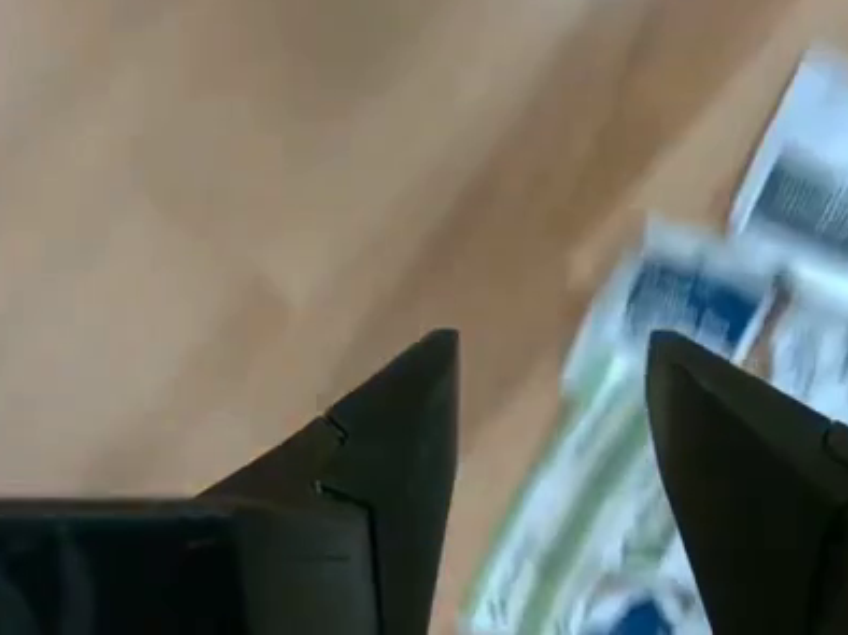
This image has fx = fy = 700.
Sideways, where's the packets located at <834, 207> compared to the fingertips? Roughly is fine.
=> right 8 centimeters
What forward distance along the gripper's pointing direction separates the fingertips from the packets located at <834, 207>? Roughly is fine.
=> about 8 centimeters
